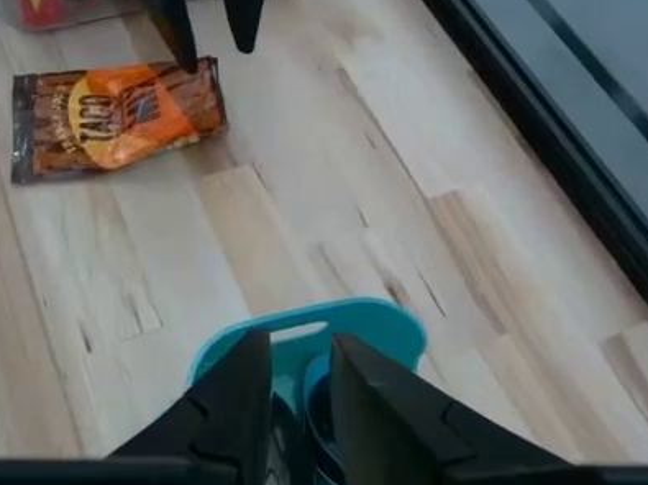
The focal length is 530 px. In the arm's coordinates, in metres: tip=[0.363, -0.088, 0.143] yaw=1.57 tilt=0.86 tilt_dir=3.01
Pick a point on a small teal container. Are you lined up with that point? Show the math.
Small teal container: at (371, 318)
Spot straight below the gripper: (227, 460)
Error right in the image ≈ 0.055 m
Error up in the image ≈ 0.051 m
Image right, in the arm's axes = (cos(yaw), sin(yaw)) = (cos(1.57), sin(1.57)) = (0.001, 1.000)
Image up, in the arm's axes = (-sin(yaw), cos(yaw)) = (-1.000, 0.001)
Move = error right × image right + error up × image up = 0.055 × (0.001, 1.000) + 0.051 × (-1.000, 0.001) = (-0.051, 0.055) m
Target = tip + move = (0.363, -0.088) + (-0.051, 0.055) = (0.312, -0.033) m
Distance to move = √((-0.051)² + 0.055²) = 0.075 m
Lined up (within 0.02 m)? 0.075 ≥ 0.02, so no
